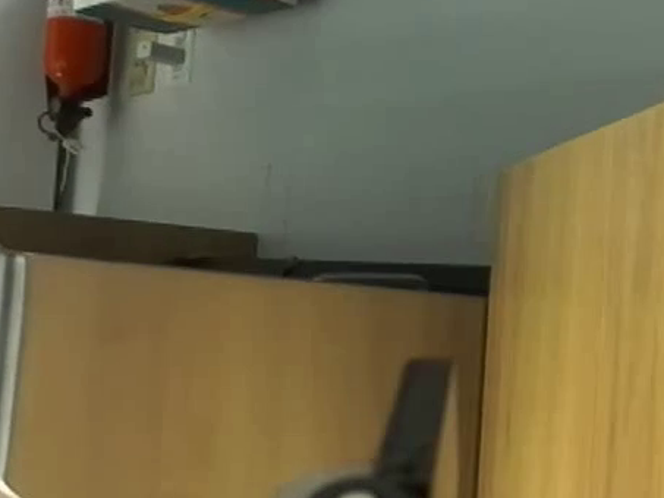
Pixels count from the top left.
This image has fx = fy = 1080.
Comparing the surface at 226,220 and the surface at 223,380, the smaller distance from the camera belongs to the surface at 223,380.
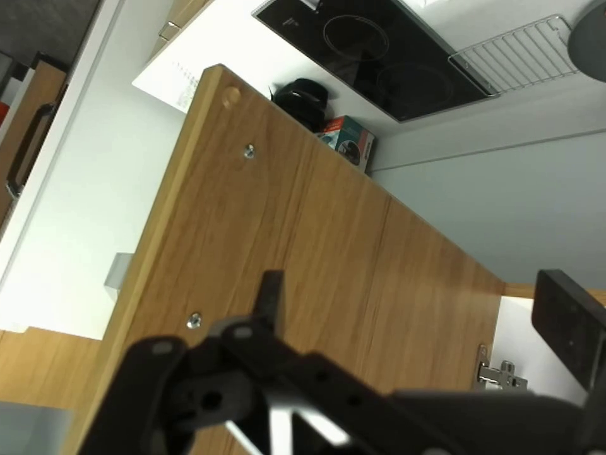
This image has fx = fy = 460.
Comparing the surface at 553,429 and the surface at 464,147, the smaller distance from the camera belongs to the surface at 553,429.
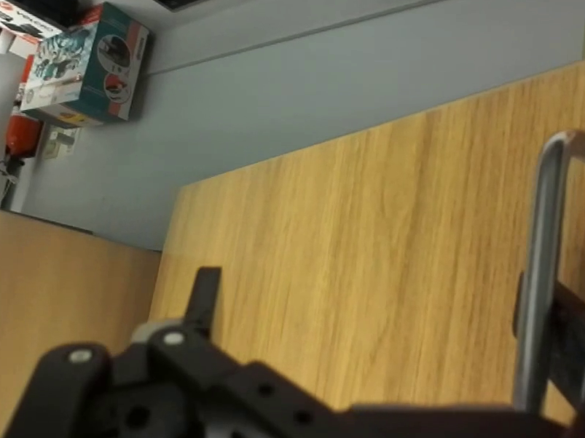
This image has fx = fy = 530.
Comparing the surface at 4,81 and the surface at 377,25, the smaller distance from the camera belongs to the surface at 377,25.
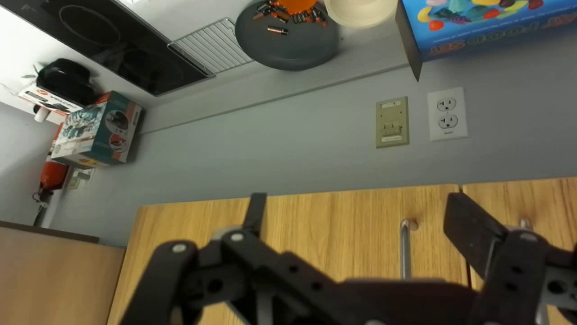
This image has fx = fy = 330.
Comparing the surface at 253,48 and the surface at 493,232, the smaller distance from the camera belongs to the surface at 493,232.
